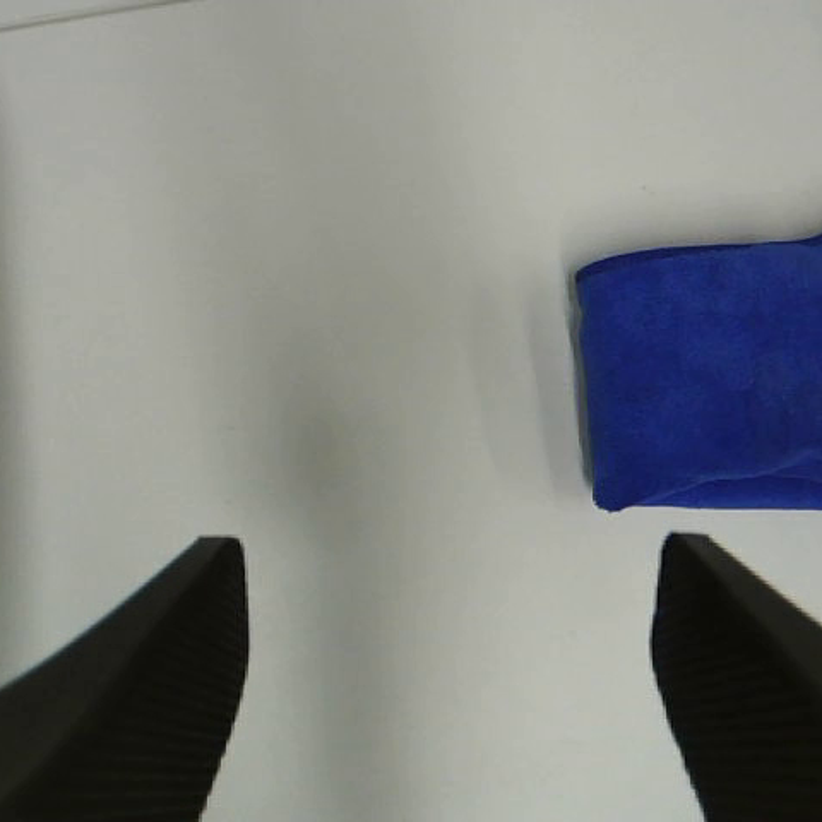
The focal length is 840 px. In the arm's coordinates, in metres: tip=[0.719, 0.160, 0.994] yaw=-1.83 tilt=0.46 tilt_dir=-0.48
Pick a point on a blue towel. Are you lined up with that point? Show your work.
Blue towel: at (805, 372)
Going straight down, the gripper lands at: (372, 493)
Gap right in the image: about 0.183 m
Gap up in the image: about 0.057 m
Image right, in the arm's axes = (cos(yaw), sin(yaw)) = (cos(-1.83), sin(-1.83)) = (-0.256, -0.967)
Image up, in the arm's axes = (-sin(yaw), cos(yaw)) = (0.967, -0.256)
Move = gap right * image right + gap up * image up = 0.183 * (-0.256, -0.967) + 0.057 * (0.967, -0.256) = (0.008, -0.192) m
Target = tip + move = (0.719, 0.160) + (0.008, -0.192) = (0.727, -0.032) m
Length of the move = sqrt(0.008^2 + (-0.192)^2) = 0.192 m
Lined up (within 0.02 m)? 0.192 >= 0.02, so no
